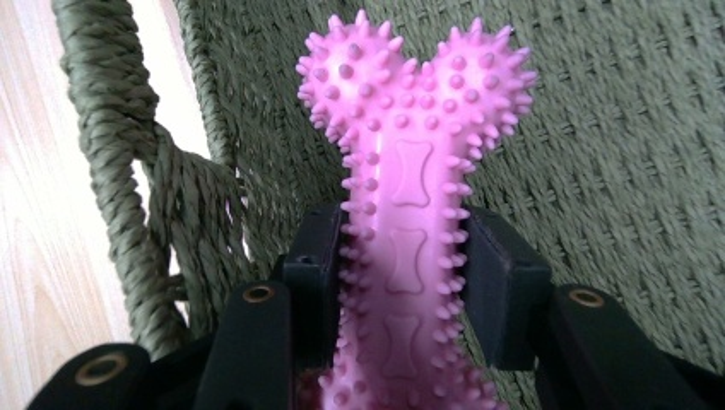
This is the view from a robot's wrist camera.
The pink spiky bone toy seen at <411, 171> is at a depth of 2.9 inches.
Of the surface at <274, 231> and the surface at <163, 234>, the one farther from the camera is the surface at <274, 231>.
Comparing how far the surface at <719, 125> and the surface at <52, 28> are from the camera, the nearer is the surface at <719, 125>.
